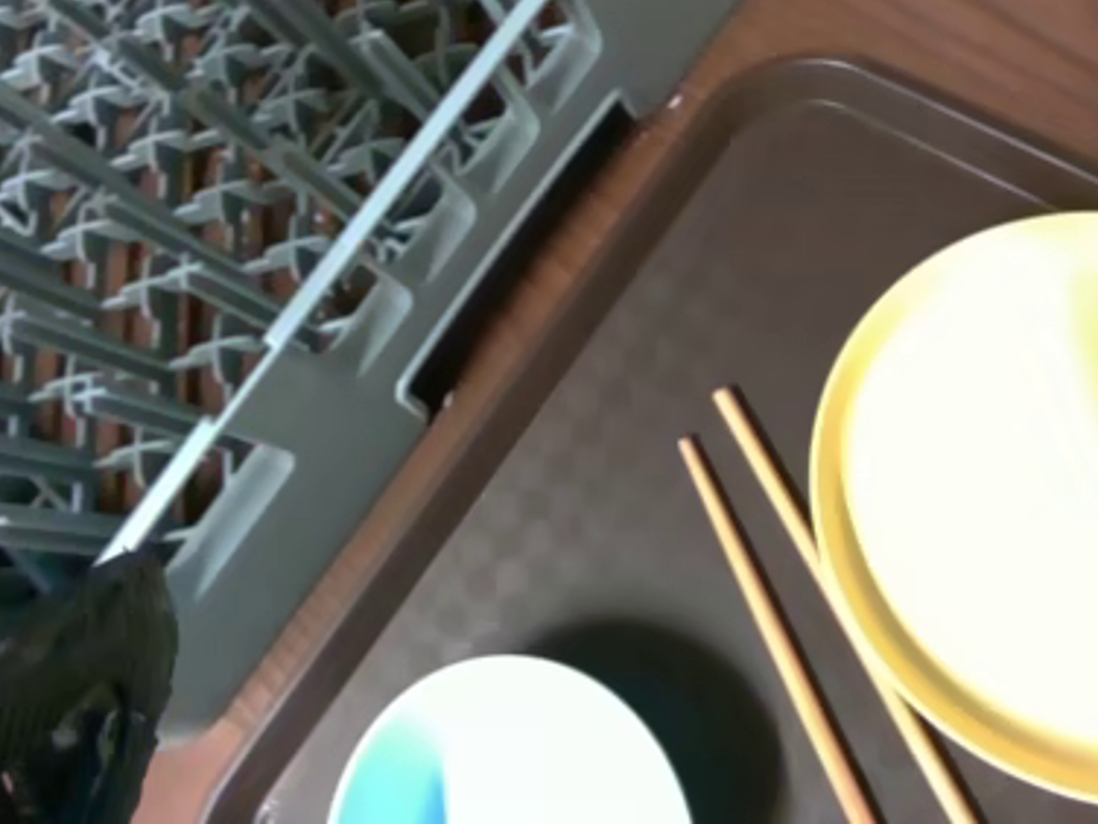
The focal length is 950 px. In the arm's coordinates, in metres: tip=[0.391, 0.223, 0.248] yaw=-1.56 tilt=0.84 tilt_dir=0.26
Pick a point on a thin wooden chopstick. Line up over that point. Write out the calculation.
Thin wooden chopstick: at (795, 679)
Spot straight below the gripper: (828, 660)
Gap right in the picture: about -0.011 m
Gap up in the picture: about -0.006 m
Picture right, in the arm's axes = (cos(yaw), sin(yaw)) = (cos(-1.56), sin(-1.56)) = (0.011, -1.000)
Picture up, in the arm's axes = (-sin(yaw), cos(yaw)) = (1.000, 0.011)
Move = gap right * picture right + gap up * picture up = -0.011 * (0.011, -1.000) + (-0.006) * (1.000, 0.011) = (-0.006, 0.011) m
New position = tip + move = (0.391, 0.223) + (-0.006, 0.011) = (0.385, 0.234) m
Distance to move = sqrt((-0.006)^2 + 0.011^2) = 0.013 m
Lined up before moving (within 0.02 m)? 0.013 < 0.02, so yes
